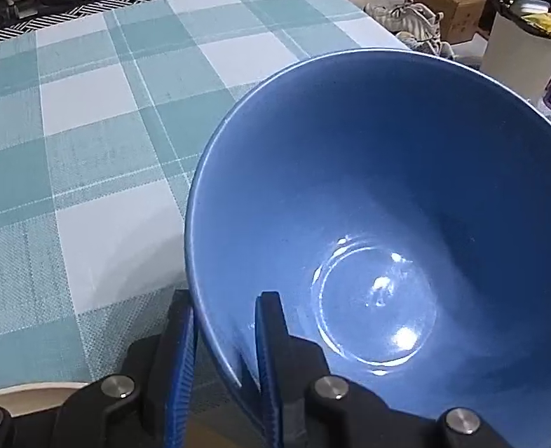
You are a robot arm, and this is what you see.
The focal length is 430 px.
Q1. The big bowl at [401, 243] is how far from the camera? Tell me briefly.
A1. Approximately 20.0 centimeters.

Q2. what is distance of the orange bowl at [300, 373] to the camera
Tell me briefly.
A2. I can't tell, because I don't see any orange bowl.

